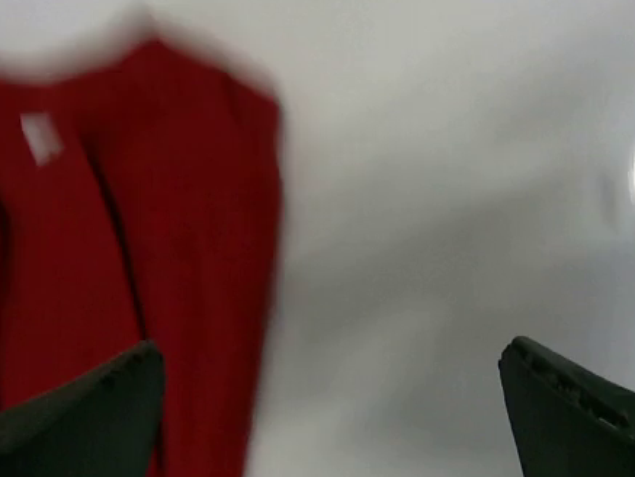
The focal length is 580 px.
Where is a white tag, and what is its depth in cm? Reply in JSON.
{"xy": [38, 128], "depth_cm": 27.0}
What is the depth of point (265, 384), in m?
0.243
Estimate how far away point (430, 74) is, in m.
0.206
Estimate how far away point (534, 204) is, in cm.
19.8
